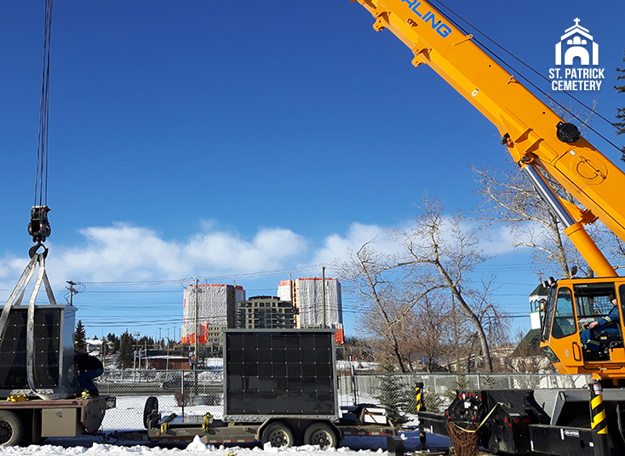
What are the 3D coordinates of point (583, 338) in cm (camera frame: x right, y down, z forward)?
(421, 171, 837)

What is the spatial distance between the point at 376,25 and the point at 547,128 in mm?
4349

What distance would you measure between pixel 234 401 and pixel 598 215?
8029 millimetres

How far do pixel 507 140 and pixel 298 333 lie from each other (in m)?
5.83

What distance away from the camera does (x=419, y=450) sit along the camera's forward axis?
9.52 metres

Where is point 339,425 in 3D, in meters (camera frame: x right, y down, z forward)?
(0.58, 4.27, 11.62)

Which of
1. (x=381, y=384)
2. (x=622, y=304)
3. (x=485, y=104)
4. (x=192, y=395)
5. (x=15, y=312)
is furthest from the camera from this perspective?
(x=192, y=395)

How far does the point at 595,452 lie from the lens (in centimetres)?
677

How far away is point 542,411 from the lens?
808 cm

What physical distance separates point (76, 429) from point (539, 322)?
9.59 metres

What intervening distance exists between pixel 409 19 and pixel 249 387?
8.40 metres

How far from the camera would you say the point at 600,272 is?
30.0ft

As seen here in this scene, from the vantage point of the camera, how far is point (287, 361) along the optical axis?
11742 mm

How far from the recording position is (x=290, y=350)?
11781 mm

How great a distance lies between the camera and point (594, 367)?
8250mm

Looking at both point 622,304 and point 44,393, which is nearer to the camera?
point 622,304

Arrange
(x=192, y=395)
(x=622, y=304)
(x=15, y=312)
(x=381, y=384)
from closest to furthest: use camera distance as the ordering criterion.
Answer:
(x=622, y=304) < (x=15, y=312) < (x=381, y=384) < (x=192, y=395)

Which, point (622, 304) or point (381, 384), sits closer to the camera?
point (622, 304)

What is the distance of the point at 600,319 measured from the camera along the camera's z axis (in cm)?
842

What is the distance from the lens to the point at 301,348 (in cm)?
1176

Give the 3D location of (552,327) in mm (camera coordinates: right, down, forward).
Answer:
(3853, 1594, 8656)

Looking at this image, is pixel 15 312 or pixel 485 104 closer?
pixel 485 104

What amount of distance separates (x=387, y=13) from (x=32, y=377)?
35.8ft
